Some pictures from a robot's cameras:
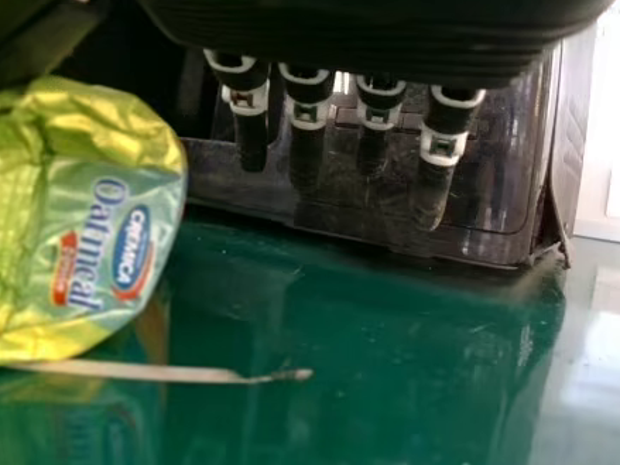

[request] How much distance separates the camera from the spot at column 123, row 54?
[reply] 47.8 cm
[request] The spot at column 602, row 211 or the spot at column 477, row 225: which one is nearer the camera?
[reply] the spot at column 477, row 225
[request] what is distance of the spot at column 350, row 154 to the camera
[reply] 21.8 cm
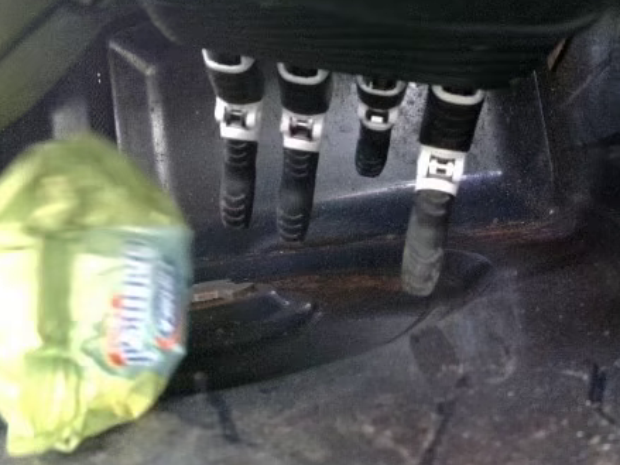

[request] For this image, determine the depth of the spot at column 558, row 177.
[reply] 23.9 cm
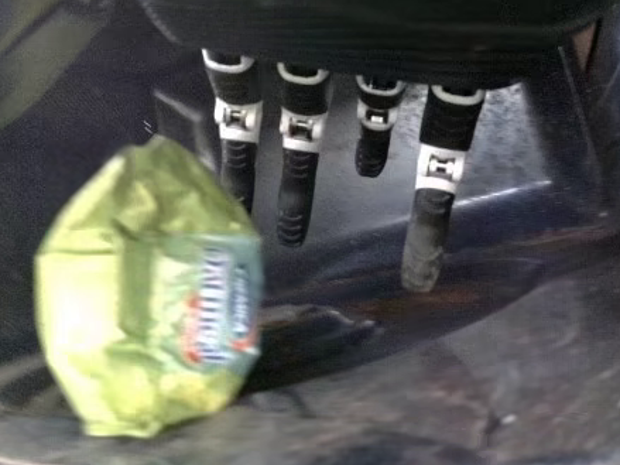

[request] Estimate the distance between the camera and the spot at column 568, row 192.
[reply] 27.7 cm
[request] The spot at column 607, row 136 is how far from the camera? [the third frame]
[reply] 19.4 cm
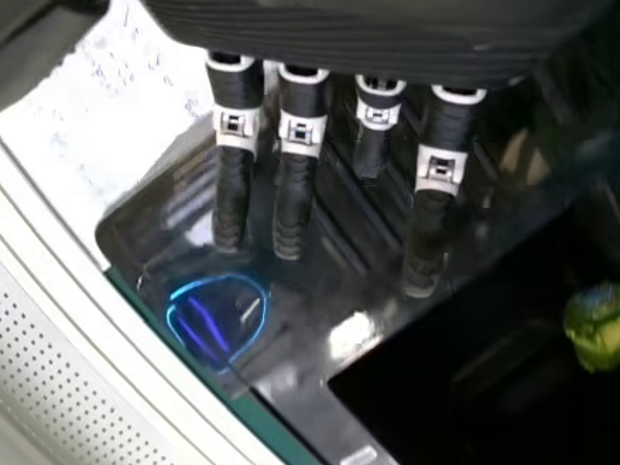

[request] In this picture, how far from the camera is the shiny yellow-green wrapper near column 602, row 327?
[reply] 30.4 cm
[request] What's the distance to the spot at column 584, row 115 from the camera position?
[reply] 21.0 cm
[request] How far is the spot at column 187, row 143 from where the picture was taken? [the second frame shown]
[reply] 34.5 cm
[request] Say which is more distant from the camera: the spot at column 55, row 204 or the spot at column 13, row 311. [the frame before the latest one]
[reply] the spot at column 55, row 204
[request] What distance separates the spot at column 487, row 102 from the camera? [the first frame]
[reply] 18.6 cm
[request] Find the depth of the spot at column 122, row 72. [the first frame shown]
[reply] 48.4 cm
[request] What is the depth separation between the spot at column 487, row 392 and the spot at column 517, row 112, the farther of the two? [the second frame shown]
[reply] 20.0 cm
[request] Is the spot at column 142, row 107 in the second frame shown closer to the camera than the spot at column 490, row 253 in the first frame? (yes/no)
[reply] no
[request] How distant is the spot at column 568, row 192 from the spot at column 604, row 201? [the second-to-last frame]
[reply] 2.9 cm
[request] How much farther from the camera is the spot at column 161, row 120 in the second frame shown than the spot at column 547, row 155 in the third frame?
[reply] 6.0 cm
